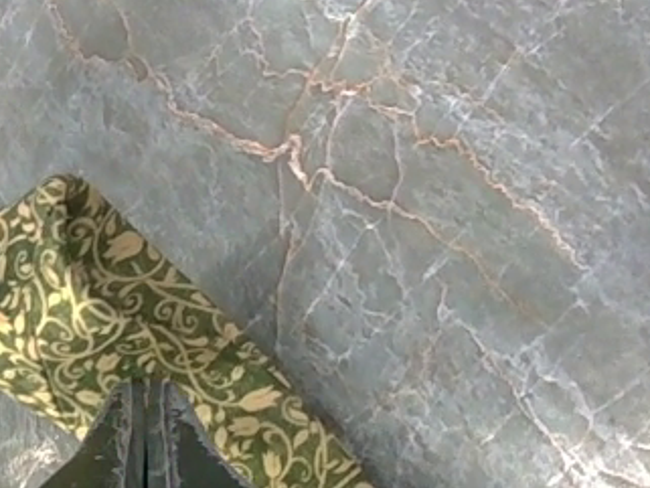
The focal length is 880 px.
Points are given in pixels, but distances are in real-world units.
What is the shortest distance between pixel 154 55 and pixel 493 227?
4.17 inches

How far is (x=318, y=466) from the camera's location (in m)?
0.15

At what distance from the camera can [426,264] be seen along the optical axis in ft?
0.55

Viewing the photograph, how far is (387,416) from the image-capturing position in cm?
16.2

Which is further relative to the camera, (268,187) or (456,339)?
(268,187)

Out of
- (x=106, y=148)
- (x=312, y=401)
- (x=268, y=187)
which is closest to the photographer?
(x=312, y=401)

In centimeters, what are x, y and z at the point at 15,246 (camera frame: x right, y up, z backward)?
(-5.5, 0.0, -14.8)

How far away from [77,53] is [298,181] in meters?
0.09

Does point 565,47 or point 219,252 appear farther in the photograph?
point 219,252

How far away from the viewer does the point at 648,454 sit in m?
0.14

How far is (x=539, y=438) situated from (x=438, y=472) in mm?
18

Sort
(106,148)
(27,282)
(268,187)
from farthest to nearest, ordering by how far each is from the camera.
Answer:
(106,148)
(268,187)
(27,282)

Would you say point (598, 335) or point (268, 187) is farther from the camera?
point (268, 187)

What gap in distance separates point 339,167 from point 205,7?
0.06 meters

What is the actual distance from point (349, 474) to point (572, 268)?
51 mm

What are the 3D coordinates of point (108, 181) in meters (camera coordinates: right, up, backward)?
(-0.056, 0.016, -0.221)

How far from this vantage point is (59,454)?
20.3 cm

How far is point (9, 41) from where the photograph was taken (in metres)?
0.26

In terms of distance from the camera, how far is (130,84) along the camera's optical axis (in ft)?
0.74

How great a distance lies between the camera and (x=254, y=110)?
201 mm

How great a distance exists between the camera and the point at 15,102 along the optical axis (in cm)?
25.3

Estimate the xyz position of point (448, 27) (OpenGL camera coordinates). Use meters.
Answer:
(0.023, 0.042, -0.180)

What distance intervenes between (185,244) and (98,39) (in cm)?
7.6
